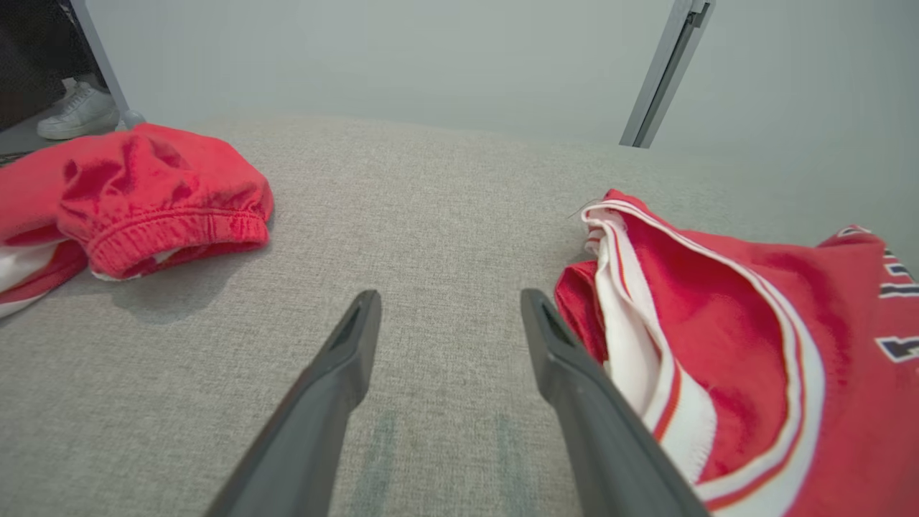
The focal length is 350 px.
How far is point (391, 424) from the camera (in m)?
0.143
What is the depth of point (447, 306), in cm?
18.4
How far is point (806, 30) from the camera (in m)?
0.537
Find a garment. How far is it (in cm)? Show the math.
Pixel: (141, 199)
Endpoints: (104, 135), (141, 275)
Size in the image = sqrt((141 - 104)**2 + (275 - 135)**2) = 145 px
Real size ~ 6.5 cm
Distance from the camera = focal length * real size / size in the image = 350 * 6.5 / 145 = 15.7 cm
